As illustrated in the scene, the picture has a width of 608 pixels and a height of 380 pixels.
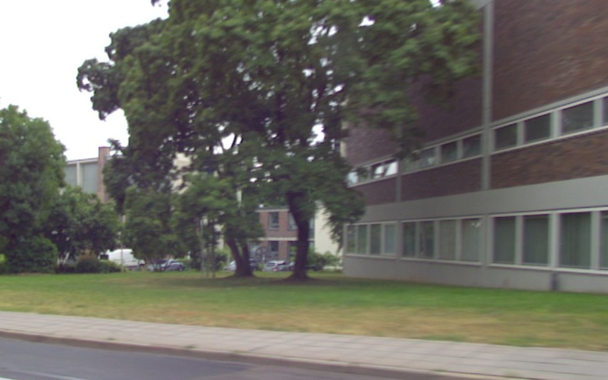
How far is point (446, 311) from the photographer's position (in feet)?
43.6

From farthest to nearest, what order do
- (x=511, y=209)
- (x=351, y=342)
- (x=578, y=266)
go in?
(x=511, y=209)
(x=578, y=266)
(x=351, y=342)

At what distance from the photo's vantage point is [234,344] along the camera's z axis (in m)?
10.8

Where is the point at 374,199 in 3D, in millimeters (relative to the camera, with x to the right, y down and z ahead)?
(3277, 470, 33675)

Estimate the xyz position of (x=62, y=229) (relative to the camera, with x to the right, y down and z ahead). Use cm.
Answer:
(-1724, 260, 4583)

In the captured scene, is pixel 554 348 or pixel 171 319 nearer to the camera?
pixel 554 348

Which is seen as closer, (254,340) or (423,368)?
(423,368)

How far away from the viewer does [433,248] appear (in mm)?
31099

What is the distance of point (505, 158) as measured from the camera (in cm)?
2310

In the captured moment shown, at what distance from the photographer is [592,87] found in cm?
1956

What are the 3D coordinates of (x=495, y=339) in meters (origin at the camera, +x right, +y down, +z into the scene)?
(2.88, 2.24, 10.79)

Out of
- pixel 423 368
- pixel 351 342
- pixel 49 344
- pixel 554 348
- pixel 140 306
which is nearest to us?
pixel 423 368

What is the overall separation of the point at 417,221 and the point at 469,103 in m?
6.49

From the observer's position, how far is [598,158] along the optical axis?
1911 centimetres

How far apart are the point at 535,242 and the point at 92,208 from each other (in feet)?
113

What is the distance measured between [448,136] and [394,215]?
5544 millimetres

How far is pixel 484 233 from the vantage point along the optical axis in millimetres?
24247

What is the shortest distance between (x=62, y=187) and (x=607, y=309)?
40.4 m

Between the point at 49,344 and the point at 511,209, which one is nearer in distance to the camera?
the point at 49,344

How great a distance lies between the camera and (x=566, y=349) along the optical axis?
9745 mm

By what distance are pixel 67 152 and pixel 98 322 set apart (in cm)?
3567

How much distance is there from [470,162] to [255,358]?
16777mm

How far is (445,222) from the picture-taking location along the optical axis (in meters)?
27.6
